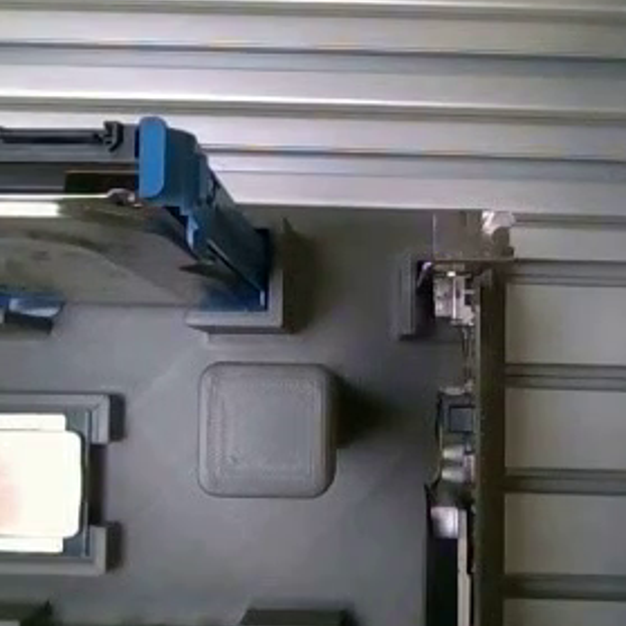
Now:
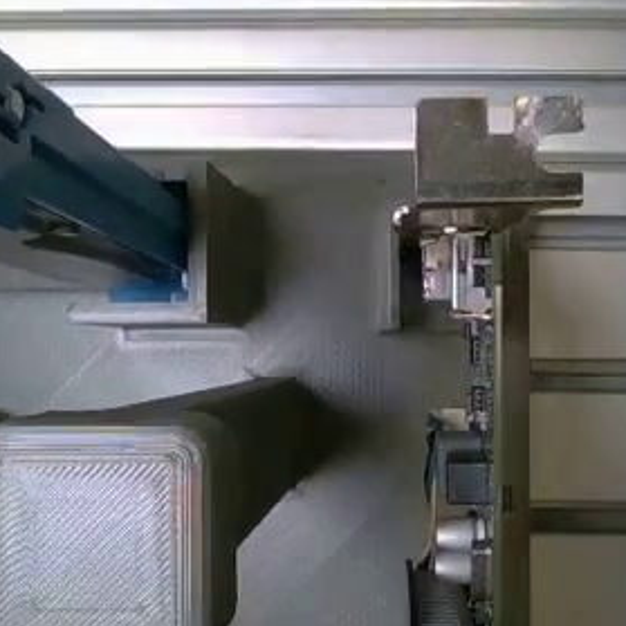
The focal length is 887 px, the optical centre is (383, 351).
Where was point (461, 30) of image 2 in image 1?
[456, 124]
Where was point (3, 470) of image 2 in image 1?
[218, 386]
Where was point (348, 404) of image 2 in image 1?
[370, 392]
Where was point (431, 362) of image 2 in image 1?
[431, 362]
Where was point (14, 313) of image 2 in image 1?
[125, 321]
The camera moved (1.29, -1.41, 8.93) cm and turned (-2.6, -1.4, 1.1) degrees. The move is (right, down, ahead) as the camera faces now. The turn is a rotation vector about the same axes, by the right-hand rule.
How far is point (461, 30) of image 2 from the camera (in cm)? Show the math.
Same point in image 1: (456, 124)
Lens distortion: small
Without the rotation = (456, 124) rotated by (2.6, 1.4, -1.1) degrees = (474, 78)
Parallax in y = 78 − 30 = 48 px
Pixels from centre = 78 − 351 = -273 px
Depth = (focal length × move down − pixels from centre × move ahead) ÷ parallax = (887 × (-1.41) − (-273) × 8.93) ÷ 48 = (-1250.67 − (-2437.89)) ÷ 48 = 1187.22 ÷ 48 = 24.7 cm
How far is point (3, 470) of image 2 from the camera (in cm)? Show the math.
Same point in image 1: (218, 386)
Lens distortion: small
Without the rotation = (218, 386) rotated by (2.6, 1.4, -1.1) degrees = (241, 349)
Parallax in x = 241 − 3 = 238 px
Pixels from centre = 241 − 383 = -142 px
Depth = (focal length × move right − pixels from centre × move ahead) ÷ parallax = (887 × 1.29 − (-142) × 8.93) ÷ 238 = (1144.23 − (-1268.06)) ÷ 238 = 2412.29 ÷ 238 = 10.1 cm
